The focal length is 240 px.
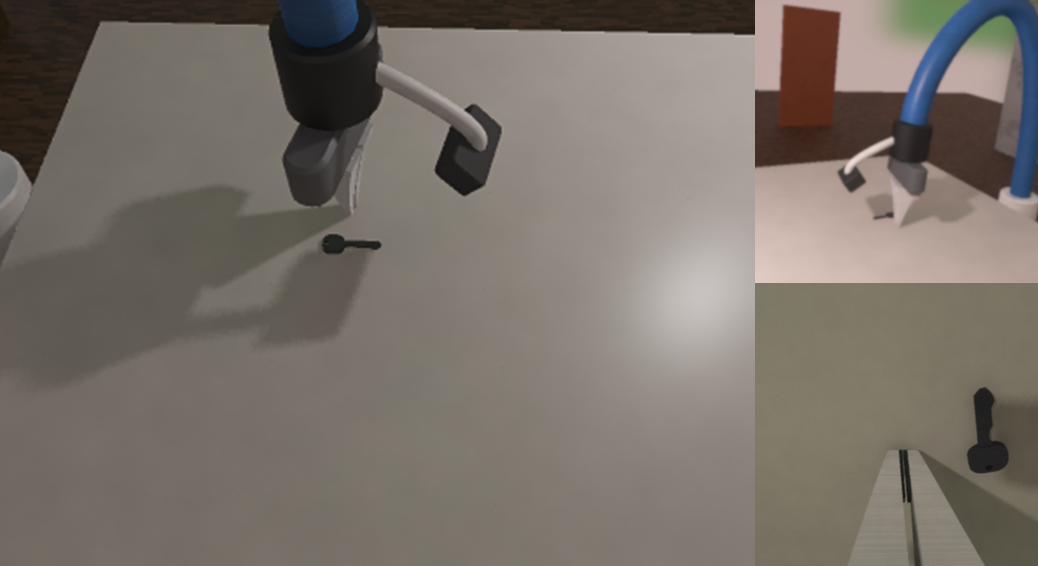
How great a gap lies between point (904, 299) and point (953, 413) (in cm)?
5.3

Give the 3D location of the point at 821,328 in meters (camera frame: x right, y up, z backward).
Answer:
(-0.027, 0.035, -0.088)

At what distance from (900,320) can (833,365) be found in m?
0.032

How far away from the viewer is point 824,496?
0.496ft

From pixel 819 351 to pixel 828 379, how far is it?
0.012 metres

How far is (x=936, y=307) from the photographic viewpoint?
0.083 m

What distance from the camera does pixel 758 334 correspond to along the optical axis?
0.089 metres

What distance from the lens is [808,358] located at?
0.095 m

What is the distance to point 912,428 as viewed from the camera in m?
0.116

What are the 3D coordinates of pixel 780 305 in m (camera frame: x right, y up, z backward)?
(-0.041, 0.041, -0.083)

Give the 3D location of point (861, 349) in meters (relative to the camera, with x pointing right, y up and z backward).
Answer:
(-0.013, 0.029, -0.092)

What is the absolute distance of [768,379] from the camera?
101mm

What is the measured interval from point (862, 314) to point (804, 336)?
24 mm

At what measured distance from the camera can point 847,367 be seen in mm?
97

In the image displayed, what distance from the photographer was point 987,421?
0.109 metres

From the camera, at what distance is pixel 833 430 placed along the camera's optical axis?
0.118 m
